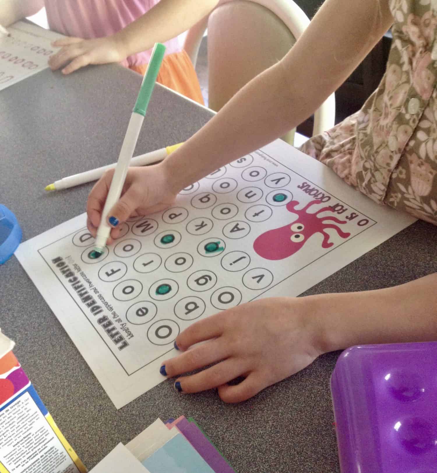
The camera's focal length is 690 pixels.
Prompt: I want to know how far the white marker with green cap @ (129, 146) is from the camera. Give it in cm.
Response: I'd say 49.9 centimetres.

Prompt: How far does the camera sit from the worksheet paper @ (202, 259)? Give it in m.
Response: Its depth is about 0.458 metres.

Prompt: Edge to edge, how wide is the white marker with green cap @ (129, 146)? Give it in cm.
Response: Something like 0.9 centimetres.

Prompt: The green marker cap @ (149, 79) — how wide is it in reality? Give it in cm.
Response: About 0.8 centimetres.

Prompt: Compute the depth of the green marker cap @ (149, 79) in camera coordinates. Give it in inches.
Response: It's about 19.3 inches away.

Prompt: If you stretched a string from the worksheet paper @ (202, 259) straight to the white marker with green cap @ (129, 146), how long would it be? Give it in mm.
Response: Somewhere around 105 millimetres.

